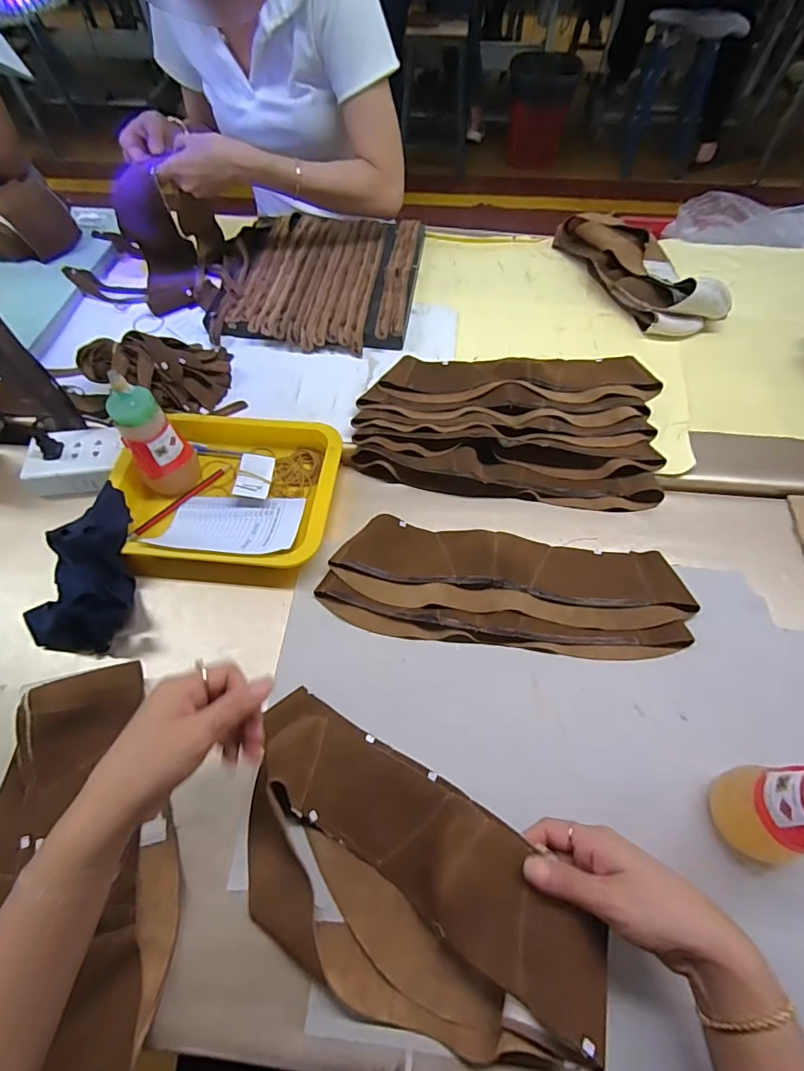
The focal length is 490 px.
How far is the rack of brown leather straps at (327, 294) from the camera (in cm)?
77.8
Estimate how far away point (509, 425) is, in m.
0.602
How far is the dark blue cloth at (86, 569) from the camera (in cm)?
51.5
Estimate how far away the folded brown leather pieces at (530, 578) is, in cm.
50.6
